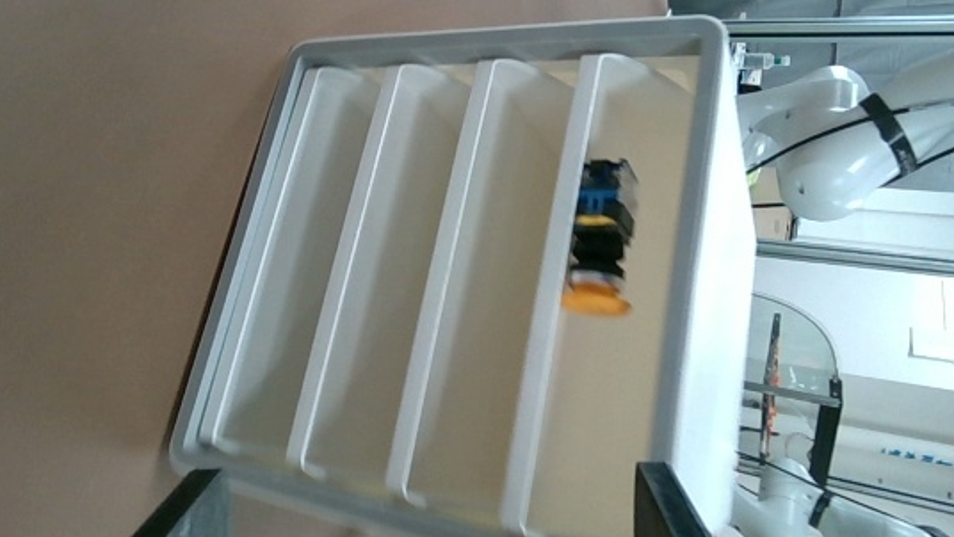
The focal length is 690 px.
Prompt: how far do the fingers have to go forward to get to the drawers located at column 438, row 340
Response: About 21.6 cm.

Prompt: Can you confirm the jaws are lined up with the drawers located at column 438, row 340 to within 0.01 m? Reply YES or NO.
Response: NO.

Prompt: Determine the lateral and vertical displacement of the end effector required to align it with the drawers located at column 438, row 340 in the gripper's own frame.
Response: 1.2 cm to the left; 2.3 cm down.

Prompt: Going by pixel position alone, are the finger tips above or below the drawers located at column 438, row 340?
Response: Below.

